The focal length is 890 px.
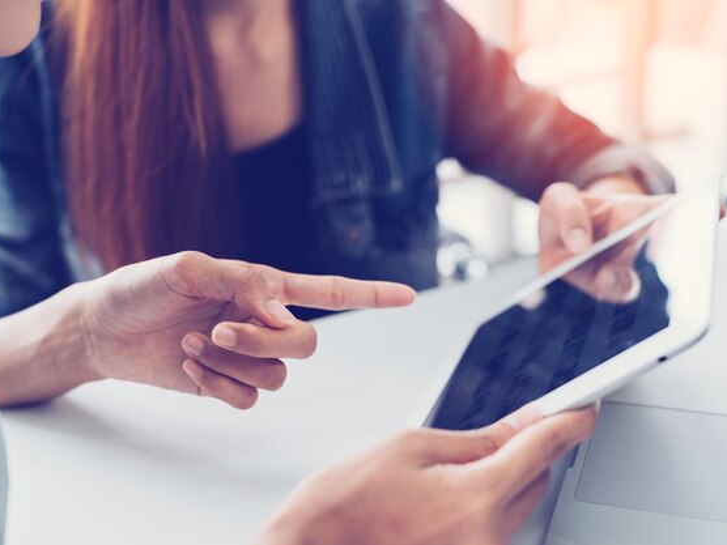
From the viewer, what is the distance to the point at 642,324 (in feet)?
1.61

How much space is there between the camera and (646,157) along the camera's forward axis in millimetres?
940

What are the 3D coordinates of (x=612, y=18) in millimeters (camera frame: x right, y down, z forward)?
(711, -724, 2542)

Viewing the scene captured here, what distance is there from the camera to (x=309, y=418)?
67 cm

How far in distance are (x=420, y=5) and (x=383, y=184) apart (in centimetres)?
21

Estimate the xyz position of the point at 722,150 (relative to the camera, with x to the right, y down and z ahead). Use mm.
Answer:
(1058, -358, 2627)

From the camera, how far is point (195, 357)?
2.04 feet

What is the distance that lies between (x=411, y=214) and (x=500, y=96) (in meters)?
0.18

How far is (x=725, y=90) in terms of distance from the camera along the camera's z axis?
263cm

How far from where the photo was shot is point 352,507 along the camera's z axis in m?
0.46

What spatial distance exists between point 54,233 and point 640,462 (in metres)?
0.65

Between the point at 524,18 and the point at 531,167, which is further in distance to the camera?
the point at 524,18

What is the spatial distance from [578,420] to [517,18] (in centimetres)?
198

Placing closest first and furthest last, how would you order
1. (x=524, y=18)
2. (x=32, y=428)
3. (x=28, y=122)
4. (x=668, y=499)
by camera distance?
1. (x=668, y=499)
2. (x=32, y=428)
3. (x=28, y=122)
4. (x=524, y=18)

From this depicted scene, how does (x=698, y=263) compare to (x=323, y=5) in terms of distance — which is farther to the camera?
(x=323, y=5)

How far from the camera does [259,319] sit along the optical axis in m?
0.57

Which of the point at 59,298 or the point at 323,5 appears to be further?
the point at 323,5

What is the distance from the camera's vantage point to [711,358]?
2.27ft

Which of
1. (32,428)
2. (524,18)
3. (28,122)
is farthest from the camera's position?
(524,18)

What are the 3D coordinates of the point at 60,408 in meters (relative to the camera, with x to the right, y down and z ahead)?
(-0.24, 0.11, 0.69)

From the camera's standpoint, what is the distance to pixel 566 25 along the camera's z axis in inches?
98.5

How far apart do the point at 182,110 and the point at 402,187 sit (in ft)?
1.01

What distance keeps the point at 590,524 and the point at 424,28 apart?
70 centimetres
